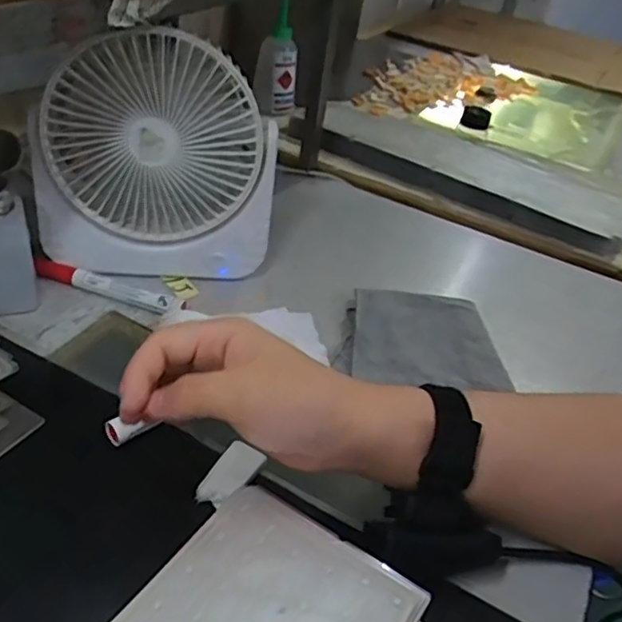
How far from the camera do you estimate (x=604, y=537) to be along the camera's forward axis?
365 millimetres

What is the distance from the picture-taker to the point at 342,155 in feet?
2.704

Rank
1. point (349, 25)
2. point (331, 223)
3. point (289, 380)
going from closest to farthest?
point (289, 380)
point (331, 223)
point (349, 25)

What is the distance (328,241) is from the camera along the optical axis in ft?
2.061

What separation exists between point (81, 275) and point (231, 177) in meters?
0.152

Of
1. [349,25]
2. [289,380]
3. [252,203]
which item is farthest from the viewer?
[349,25]

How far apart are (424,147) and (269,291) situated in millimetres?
346

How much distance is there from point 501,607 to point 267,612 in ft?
0.438

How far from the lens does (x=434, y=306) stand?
0.555m

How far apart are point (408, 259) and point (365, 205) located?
12.1cm

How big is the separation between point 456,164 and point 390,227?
0.580 feet

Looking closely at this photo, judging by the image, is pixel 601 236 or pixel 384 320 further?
pixel 601 236

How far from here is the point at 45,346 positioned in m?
0.464

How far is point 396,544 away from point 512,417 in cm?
9.9

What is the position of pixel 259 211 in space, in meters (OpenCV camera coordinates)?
(-0.043, -0.084, 0.526)

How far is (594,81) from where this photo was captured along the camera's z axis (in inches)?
57.50

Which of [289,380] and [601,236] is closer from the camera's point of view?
[289,380]

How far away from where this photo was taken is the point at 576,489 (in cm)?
35.9

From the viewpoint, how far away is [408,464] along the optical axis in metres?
0.335

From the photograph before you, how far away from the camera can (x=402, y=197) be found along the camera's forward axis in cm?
77.0

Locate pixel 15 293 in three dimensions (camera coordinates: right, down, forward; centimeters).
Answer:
(-22.5, -1.3, 47.0)

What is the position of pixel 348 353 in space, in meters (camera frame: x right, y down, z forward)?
(0.030, 0.034, 0.499)

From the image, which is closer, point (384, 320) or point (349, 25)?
point (384, 320)
